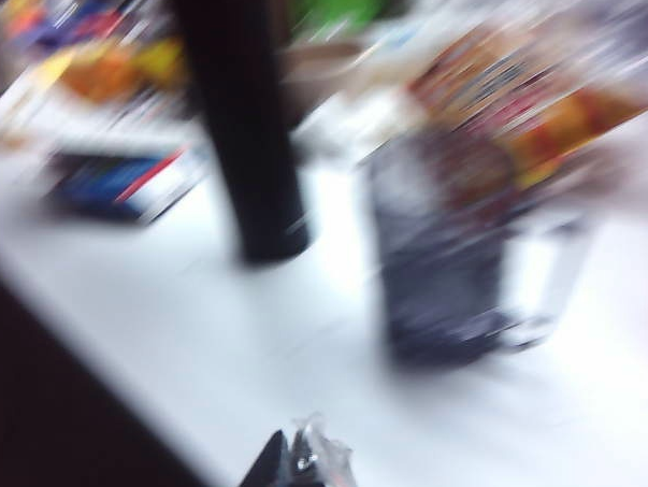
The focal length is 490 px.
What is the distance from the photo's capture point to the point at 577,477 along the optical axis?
0.200 meters

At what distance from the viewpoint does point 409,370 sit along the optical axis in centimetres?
25.8

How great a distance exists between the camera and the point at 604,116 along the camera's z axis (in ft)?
1.077

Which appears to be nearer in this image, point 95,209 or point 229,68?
point 229,68

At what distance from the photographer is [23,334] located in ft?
1.140

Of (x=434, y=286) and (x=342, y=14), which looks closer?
(x=434, y=286)

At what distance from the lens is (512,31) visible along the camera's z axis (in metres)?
0.389

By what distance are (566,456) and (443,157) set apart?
0.146 meters

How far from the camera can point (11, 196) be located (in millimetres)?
543

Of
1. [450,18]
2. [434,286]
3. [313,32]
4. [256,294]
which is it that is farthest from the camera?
[313,32]

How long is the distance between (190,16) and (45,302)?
0.240 metres

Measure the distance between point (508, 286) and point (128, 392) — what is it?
231mm

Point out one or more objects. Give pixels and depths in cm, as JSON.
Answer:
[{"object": "cup", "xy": [447, 244], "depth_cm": 21.0}, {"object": "thermos", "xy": [244, 126], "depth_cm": 29.7}]

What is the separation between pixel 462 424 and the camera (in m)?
0.228

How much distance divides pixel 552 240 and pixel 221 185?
0.219 meters

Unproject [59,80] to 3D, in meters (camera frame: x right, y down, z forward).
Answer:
(-0.335, -0.207, 0.630)

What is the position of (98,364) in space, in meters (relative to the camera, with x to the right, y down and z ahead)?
(-0.140, 0.075, 0.308)

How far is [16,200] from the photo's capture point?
0.530 metres
